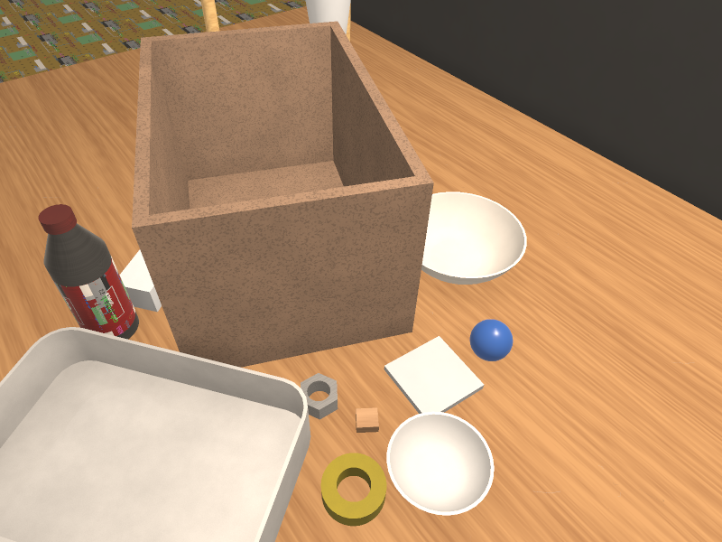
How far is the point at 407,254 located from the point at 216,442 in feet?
0.88

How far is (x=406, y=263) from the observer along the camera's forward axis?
0.55 m

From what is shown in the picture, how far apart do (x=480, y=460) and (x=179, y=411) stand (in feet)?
1.02

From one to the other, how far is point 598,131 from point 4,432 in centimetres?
92.6

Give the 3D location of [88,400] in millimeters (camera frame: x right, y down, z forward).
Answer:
(-288, 137, 562)

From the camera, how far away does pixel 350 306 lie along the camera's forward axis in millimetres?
573

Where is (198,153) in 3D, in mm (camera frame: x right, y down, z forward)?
(-247, -178, 805)

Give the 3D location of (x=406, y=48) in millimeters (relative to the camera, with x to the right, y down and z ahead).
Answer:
(101, -495, 1183)

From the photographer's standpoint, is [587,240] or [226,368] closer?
[226,368]

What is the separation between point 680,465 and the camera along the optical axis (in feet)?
1.73

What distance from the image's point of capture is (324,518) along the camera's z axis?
487 millimetres

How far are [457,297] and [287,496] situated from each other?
320 mm

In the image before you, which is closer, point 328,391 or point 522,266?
point 328,391

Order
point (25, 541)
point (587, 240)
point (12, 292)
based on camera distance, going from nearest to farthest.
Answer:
point (25, 541)
point (12, 292)
point (587, 240)

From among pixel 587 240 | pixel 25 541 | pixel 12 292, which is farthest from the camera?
pixel 587 240

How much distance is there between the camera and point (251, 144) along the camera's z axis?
0.82 m

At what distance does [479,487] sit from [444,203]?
393mm

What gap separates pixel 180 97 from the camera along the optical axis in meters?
0.74

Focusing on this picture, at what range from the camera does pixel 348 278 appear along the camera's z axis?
541 millimetres

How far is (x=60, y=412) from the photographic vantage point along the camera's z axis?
55.2cm

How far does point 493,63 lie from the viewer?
1009 millimetres

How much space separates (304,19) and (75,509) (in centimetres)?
117.0
